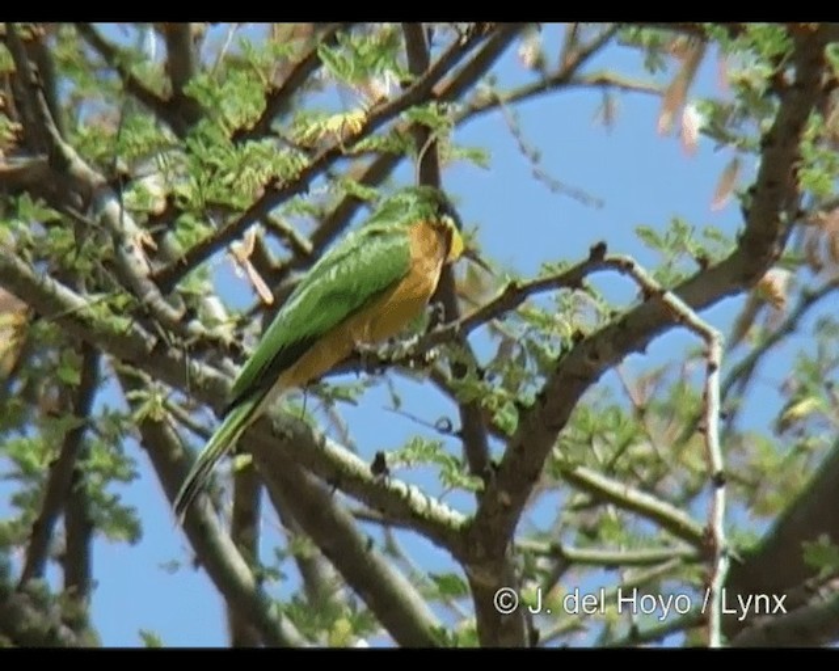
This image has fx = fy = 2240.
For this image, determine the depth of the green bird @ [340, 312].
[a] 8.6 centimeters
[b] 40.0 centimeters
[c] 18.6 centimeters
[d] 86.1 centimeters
d
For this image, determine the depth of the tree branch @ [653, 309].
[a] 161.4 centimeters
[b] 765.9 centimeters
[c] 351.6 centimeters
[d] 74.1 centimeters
d
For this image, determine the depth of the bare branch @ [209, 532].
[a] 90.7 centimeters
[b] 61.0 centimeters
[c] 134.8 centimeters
a
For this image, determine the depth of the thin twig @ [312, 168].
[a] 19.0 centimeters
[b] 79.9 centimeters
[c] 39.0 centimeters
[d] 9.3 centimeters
b
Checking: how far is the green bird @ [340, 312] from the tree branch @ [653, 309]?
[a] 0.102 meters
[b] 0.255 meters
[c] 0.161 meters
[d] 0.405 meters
c
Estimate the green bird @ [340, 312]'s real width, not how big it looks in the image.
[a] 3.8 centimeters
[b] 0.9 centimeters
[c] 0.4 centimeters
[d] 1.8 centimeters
a
